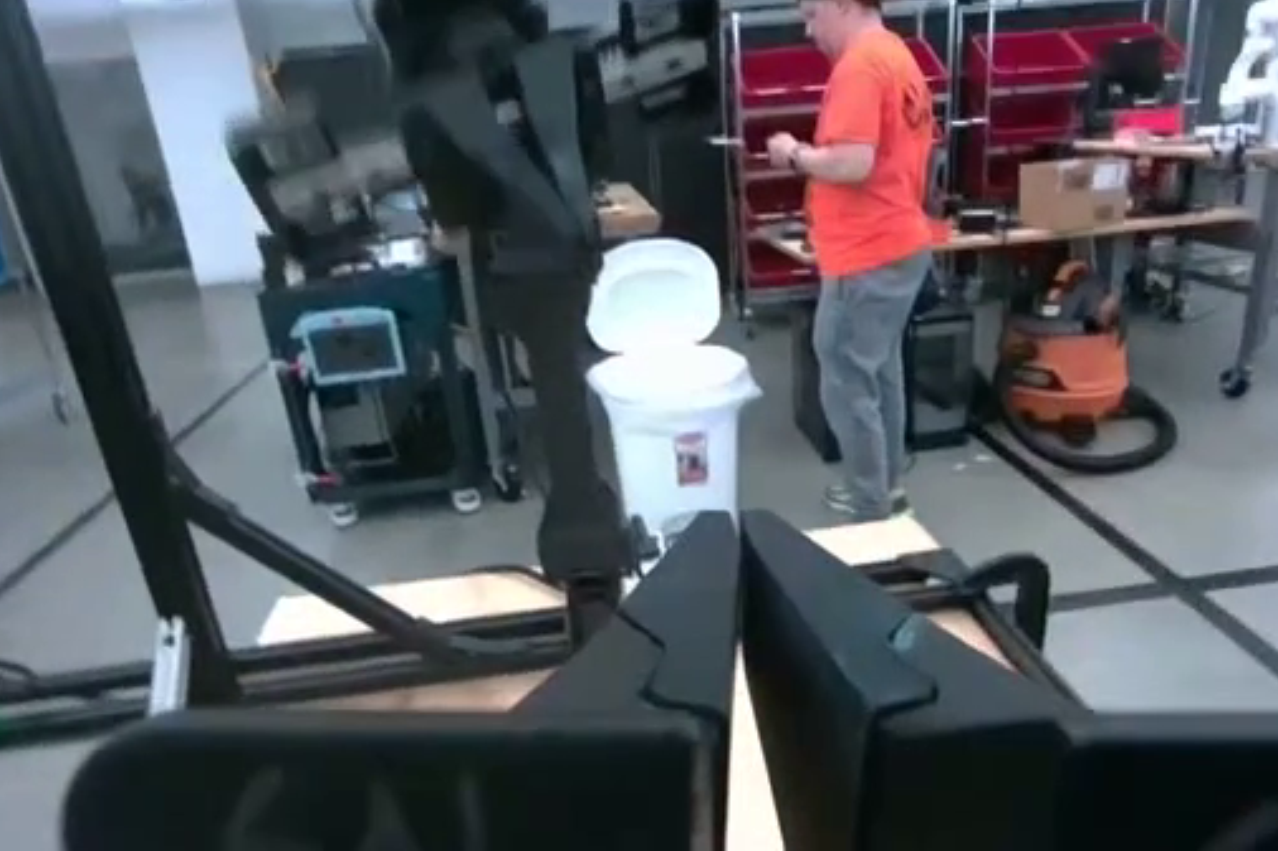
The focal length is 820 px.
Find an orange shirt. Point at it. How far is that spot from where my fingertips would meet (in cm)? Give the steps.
Where the fingertips would meet: at (732, 541), depth ≈ 10.9 cm
Orange shirt: at (870, 228), depth ≈ 215.4 cm
Ahead = object depth - fingertip depth = 215.4 - 10.9 = 204.5 cm
Right of the fingertips ≈ 56.1 cm
Down from the fingertips ≈ -47.3 cm
Straight-line distance = sqrt(ahead^2 + right^2 + down^2) = sqrt(204.5^2 + 56.1^2 + (-47.3)^2) = 217.3 cm
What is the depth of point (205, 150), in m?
4.732
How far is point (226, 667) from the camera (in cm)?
74.6
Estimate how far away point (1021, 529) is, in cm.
247.0
